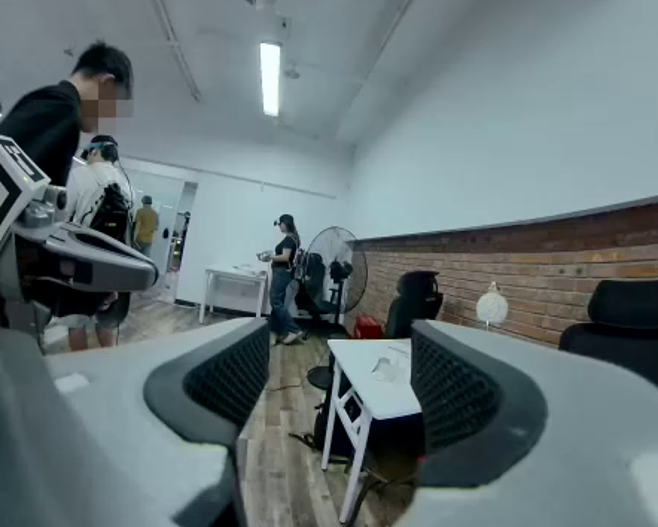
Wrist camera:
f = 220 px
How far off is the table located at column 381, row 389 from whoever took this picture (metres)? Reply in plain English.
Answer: In camera coordinates, the table located at column 381, row 389 has a depth of 0.753 m.
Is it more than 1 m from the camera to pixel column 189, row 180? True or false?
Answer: true
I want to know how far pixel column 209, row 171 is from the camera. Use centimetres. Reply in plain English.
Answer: The distance between the lens and pixel column 209, row 171 is 319.9 cm.
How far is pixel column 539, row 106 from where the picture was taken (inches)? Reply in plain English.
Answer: The camera sees pixel column 539, row 106 at a depth of 25.0 in.
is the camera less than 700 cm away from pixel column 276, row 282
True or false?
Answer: true
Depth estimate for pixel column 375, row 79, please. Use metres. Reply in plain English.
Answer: The range from the camera to pixel column 375, row 79 is 1.904 m.
